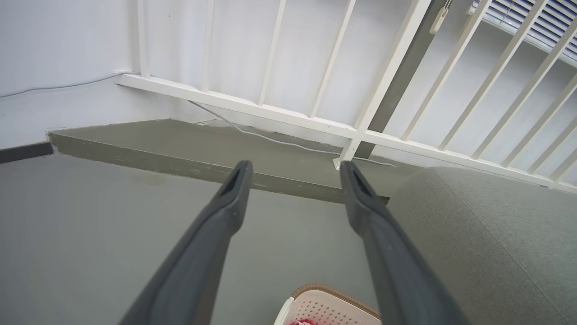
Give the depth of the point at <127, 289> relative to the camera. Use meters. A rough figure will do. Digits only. 0.45
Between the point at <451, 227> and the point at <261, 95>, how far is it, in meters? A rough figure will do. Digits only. 0.63
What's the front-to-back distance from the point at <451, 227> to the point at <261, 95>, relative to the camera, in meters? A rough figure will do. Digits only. 0.27
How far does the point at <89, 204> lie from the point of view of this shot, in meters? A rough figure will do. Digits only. 0.57
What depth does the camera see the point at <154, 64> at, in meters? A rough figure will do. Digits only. 0.74
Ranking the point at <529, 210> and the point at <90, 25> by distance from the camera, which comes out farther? point at <90, 25>
